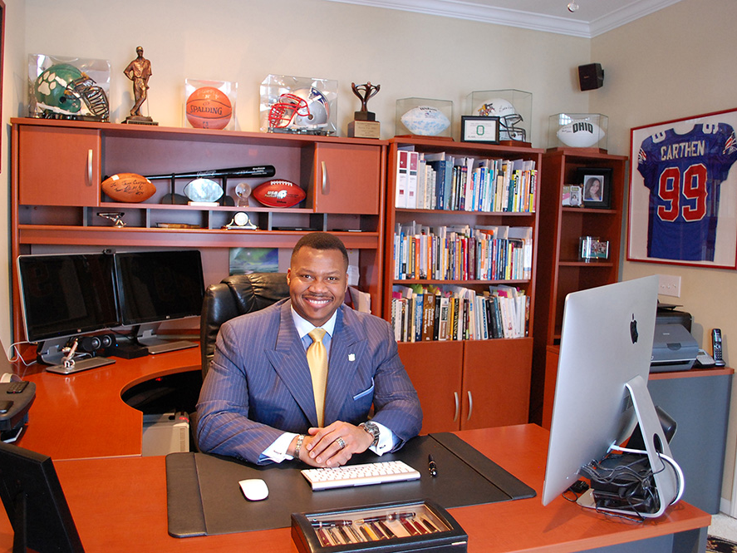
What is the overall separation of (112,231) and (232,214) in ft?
2.15

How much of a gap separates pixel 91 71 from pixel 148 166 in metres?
0.55

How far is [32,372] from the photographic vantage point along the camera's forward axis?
260cm

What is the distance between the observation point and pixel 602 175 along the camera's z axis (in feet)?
12.6

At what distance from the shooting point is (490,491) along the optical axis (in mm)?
1451

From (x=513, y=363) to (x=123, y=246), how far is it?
238 cm

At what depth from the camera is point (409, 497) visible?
1384 millimetres

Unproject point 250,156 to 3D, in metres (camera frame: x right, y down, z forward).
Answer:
(-0.68, -0.69, 3.46)

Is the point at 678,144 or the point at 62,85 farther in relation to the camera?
the point at 678,144

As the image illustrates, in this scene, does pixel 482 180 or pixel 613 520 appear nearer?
pixel 613 520

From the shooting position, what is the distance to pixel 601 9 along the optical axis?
12.6ft

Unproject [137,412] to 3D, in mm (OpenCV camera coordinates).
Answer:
(-818, 482, 2109)

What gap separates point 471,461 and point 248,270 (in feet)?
7.21

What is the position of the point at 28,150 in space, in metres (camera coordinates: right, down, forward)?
(-1.64, -0.61, 2.86)

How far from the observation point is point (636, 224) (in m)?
3.75

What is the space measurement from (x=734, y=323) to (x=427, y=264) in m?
1.62

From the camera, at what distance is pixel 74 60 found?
3.01 meters

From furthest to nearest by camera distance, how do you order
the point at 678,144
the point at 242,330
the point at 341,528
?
the point at 678,144
the point at 242,330
the point at 341,528

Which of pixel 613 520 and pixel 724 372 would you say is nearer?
pixel 613 520

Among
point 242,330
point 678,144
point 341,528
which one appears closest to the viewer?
point 341,528

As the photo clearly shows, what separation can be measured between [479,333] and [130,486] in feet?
8.37

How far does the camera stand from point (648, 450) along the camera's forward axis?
4.58ft

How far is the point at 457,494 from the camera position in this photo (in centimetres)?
143
